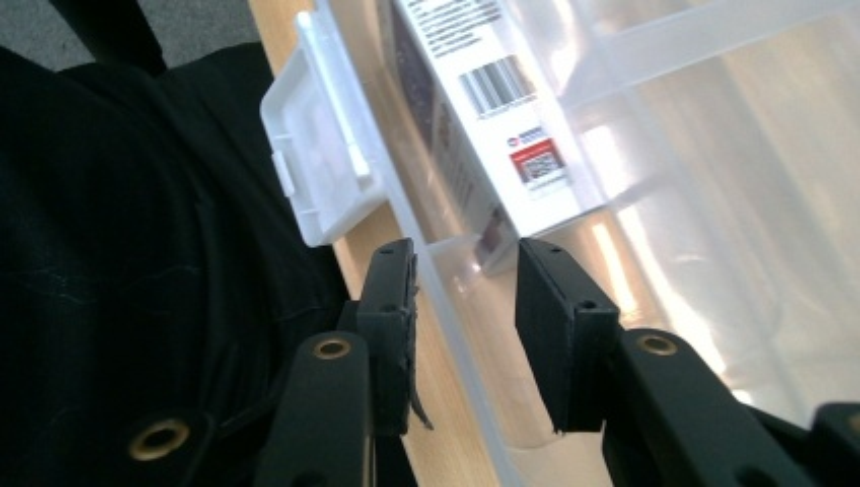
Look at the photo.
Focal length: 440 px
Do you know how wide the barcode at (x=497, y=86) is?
Approximately 2.1 cm.
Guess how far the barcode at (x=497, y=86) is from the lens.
I'd say 15.1 cm.
